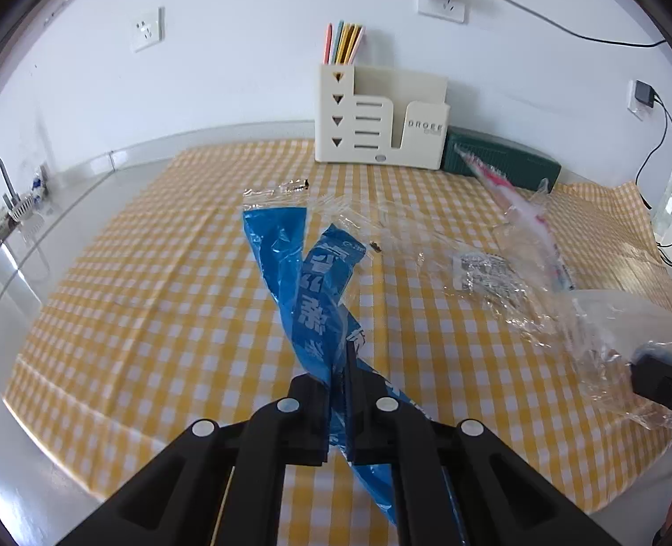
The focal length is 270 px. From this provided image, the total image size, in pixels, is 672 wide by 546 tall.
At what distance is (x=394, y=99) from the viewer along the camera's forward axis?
0.359 m

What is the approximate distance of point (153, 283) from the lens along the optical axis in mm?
214

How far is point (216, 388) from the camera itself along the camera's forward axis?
15.7 cm

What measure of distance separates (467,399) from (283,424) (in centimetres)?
15.0

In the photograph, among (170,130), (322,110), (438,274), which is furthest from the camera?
(170,130)

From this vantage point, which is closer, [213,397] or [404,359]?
[213,397]

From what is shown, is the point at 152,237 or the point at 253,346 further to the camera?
the point at 152,237

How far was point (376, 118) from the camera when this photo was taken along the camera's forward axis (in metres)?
0.353

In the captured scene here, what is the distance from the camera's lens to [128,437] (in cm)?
11.8

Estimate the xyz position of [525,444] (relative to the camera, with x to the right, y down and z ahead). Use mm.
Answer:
(139, 124, 133)

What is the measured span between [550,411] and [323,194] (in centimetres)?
33.8

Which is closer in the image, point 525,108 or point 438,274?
point 438,274

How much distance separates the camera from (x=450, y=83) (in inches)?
15.07

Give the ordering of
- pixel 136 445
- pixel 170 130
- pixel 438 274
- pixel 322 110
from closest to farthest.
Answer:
pixel 136 445 < pixel 438 274 < pixel 322 110 < pixel 170 130

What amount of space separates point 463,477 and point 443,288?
0.654ft

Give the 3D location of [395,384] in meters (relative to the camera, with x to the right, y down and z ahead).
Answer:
(0.040, 0.074, 0.170)

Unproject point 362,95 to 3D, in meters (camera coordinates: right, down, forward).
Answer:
(0.037, -0.253, 0.329)

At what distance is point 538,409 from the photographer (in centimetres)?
15.2

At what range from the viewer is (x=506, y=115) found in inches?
16.09

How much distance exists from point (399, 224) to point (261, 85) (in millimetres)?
364

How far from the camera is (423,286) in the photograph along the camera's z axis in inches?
9.34

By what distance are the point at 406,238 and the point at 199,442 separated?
0.873 feet

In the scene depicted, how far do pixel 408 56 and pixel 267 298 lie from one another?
18.14 inches
